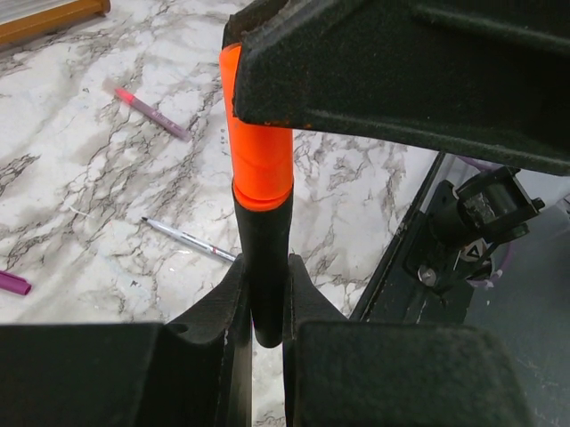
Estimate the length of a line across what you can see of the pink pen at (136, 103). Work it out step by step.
Actual span ≈ 12.6 cm
Endpoints: (103, 82), (189, 138)
Span in pixels = √((189 − 103)² + (138 − 82)²) = 103 px
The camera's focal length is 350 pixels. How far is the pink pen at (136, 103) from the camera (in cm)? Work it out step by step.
Distance from the camera = focal length × actual span ÷ span in pixels = 350 × 12.6 ÷ 103 = 42.8 cm
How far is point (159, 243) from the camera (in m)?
0.373
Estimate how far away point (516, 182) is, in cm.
39.9
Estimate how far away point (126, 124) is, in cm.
41.5
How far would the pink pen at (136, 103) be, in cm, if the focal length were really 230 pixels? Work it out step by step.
Distance from the camera = focal length × actual span ÷ span in pixels = 230 × 12.6 ÷ 103 = 28.1 cm
